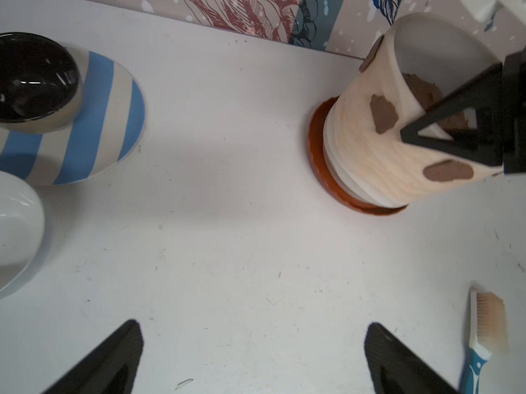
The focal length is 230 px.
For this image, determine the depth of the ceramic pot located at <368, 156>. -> 29.1 cm
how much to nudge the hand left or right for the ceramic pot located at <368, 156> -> right by 14.3 cm
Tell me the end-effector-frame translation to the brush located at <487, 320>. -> right by 34.9 cm; down by 21.8 cm; forward by 17.0 cm
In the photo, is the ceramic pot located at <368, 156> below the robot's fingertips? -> no
